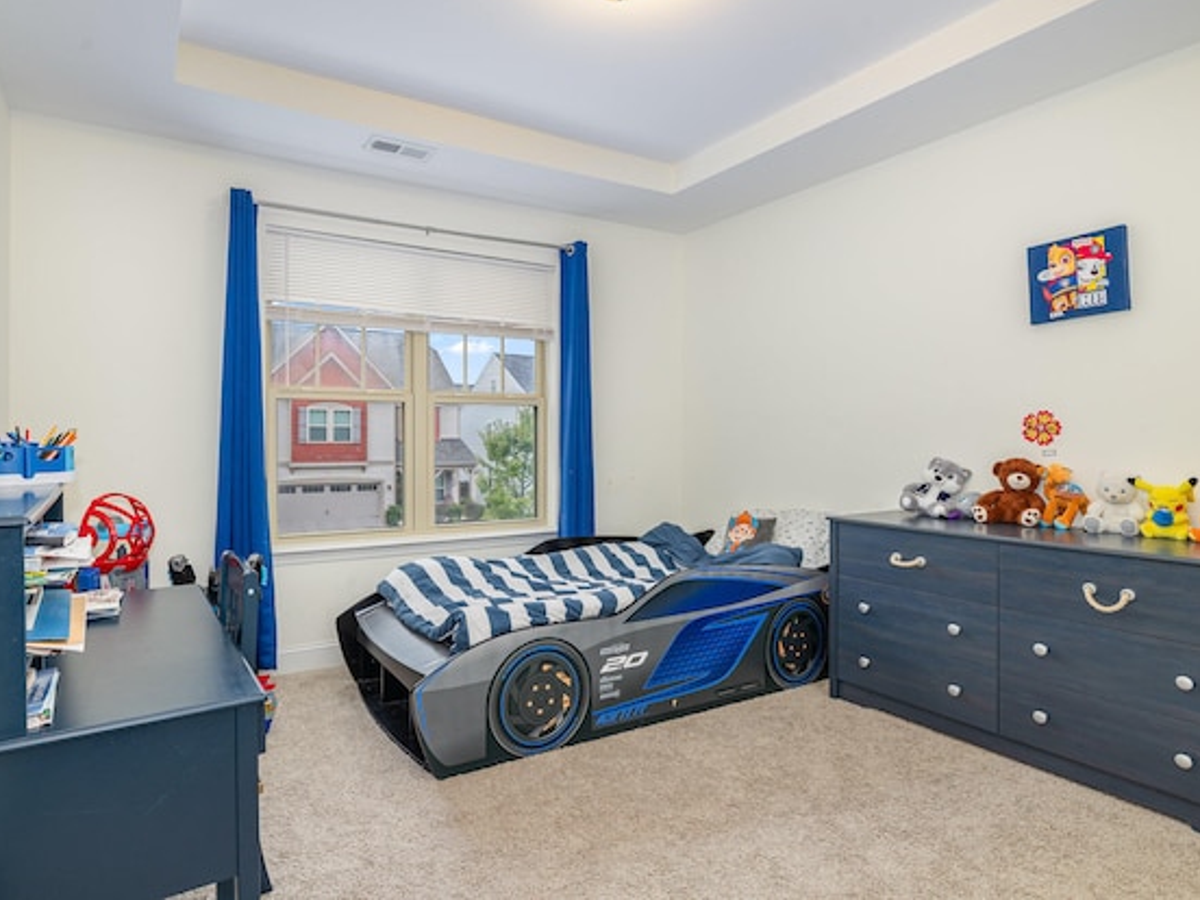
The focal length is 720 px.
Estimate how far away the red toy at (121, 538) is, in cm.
259.4
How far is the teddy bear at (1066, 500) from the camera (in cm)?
273.1
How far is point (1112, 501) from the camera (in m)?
2.554
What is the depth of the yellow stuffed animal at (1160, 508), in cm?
239.3
